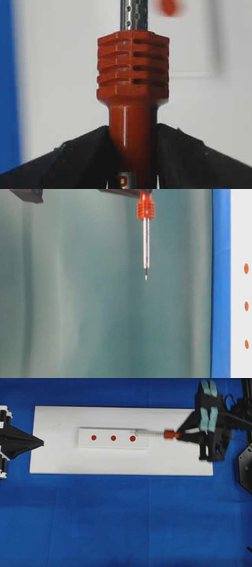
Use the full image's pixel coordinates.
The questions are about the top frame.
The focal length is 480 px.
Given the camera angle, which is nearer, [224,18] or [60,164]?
[60,164]

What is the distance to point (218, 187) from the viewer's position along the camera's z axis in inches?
3.36

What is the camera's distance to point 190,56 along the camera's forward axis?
35.4 centimetres

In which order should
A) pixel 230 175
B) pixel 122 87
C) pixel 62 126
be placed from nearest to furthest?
pixel 230 175 → pixel 122 87 → pixel 62 126

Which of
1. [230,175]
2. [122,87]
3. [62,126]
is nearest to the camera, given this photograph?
[230,175]

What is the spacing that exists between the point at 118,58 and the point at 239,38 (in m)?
0.229

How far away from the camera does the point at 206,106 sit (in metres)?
0.354

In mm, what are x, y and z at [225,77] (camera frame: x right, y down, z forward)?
(74, -13, 358)

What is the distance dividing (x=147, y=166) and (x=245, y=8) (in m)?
0.251

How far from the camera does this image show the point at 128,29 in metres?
0.159

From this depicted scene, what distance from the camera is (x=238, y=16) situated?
0.367m

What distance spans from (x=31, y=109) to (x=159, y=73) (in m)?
0.212

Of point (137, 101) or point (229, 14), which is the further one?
point (229, 14)

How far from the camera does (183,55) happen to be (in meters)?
0.353

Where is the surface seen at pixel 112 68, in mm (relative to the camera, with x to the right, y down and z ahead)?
(-4, -8, 156)

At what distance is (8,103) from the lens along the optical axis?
1.160 ft

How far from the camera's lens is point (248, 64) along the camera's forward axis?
1.182 ft

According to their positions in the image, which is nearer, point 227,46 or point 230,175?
point 230,175

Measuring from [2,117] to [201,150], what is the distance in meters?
0.260

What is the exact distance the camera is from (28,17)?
364 mm

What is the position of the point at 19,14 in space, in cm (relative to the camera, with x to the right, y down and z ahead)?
(-8.0, -6.0, 36.5)

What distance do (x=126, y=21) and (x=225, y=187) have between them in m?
0.087

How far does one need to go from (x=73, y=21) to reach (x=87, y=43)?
0.020 m
